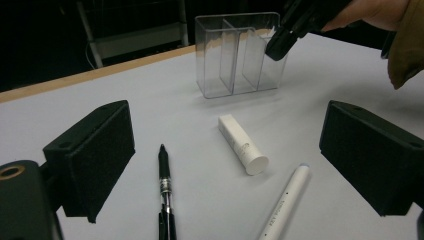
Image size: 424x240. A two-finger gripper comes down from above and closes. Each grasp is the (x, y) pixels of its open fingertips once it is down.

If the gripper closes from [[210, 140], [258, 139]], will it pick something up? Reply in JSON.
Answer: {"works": true}

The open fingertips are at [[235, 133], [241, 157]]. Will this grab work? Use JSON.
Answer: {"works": false, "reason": "too_narrow"}

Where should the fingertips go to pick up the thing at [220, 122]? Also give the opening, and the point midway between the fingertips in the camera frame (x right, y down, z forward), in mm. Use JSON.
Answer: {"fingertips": [[216, 146], [257, 140]], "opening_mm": 53, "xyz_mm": [31, 29, 269]}

